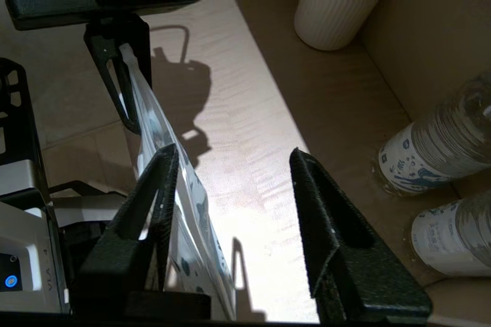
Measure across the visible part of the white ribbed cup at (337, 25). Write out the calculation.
Physical size ~ 8.7 cm
Edges: (294, 25), (362, 25)
Size in the image = 362 - 294 = 68 px
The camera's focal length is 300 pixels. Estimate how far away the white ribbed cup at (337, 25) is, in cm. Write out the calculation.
Depth = focal length * physical size / size in the image = 300 * 8.7 / 68 = 38.4 cm
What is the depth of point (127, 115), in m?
0.196
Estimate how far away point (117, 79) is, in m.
0.189
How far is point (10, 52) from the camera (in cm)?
132.2
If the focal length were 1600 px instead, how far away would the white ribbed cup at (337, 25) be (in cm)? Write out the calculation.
Depth = focal length * physical size / size in the image = 1600 * 8.7 / 68 = 204.7 cm
